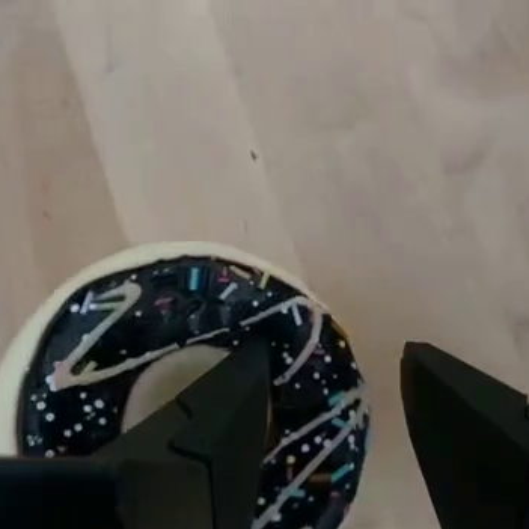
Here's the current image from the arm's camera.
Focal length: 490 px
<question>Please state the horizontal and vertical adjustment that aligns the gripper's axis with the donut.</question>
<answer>4.0 cm to the left / 1.0 cm up.</answer>
